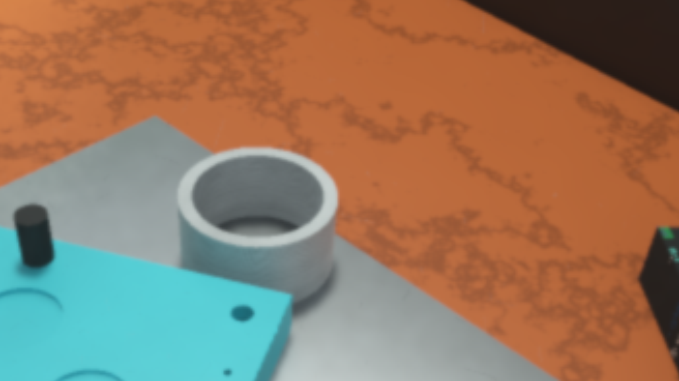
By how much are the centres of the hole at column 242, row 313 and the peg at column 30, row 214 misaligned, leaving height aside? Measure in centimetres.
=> 12.0 cm
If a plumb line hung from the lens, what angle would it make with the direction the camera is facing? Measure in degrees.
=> 52°
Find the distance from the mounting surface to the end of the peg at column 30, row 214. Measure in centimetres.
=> 3.0 cm
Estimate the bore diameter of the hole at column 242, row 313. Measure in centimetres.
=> 1.2 cm
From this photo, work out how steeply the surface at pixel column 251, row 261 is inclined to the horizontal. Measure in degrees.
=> 90°
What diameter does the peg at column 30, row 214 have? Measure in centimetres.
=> 1.8 cm
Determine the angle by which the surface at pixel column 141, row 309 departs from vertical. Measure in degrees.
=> 90°
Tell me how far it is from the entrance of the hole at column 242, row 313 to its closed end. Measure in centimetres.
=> 1.1 cm
